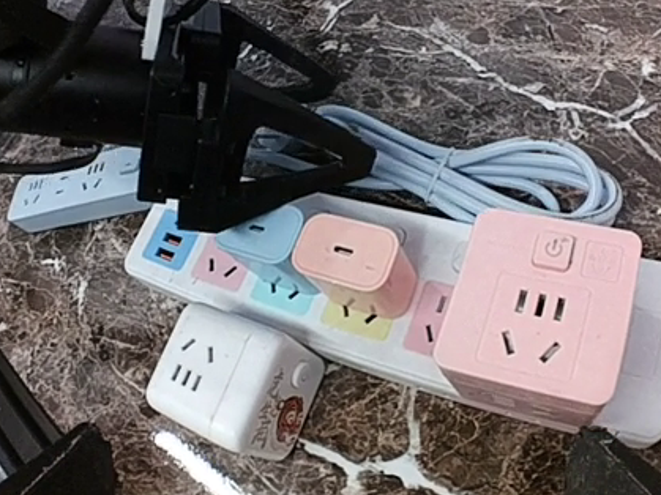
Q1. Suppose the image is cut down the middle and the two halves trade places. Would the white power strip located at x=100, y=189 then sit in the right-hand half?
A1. Yes.

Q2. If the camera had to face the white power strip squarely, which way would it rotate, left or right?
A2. Left.

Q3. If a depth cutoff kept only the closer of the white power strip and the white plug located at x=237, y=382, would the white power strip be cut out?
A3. Yes.

